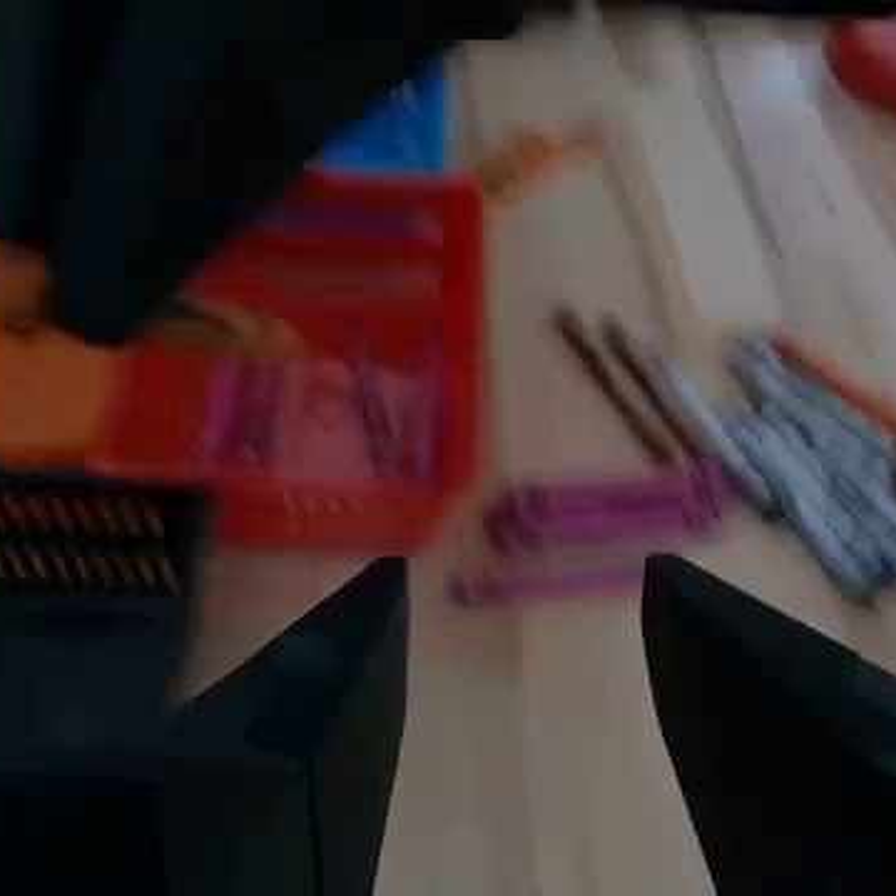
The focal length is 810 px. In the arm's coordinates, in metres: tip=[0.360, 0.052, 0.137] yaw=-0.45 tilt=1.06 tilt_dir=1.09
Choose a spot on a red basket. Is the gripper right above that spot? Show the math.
Red basket: at (357, 262)
Going straight down, the gripper lands at: (465, 864)
Gap right in the image ≈ -0.046 m
Gap up in the image ≈ 0.224 m
Image right, in the arm's axes = (cos(yaw), sin(yaw)) = (cos(-0.45), sin(-0.45)) = (0.900, -0.435)
Image up, in the arm's axes = (-sin(yaw), cos(yaw)) = (0.435, 0.900)
Move = gap right · image right + gap up · image up = -0.046 · (0.900, -0.435) + 0.224 · (0.435, 0.900) = (0.056, 0.222) m
New position = tip + move = (0.360, 0.052) + (0.056, 0.222) = (0.416, 0.274) m
Distance to move = √(0.056² + 0.222²) = 0.229 m
Lined up (within 0.02 m)? 0.229 ≥ 0.02, so no
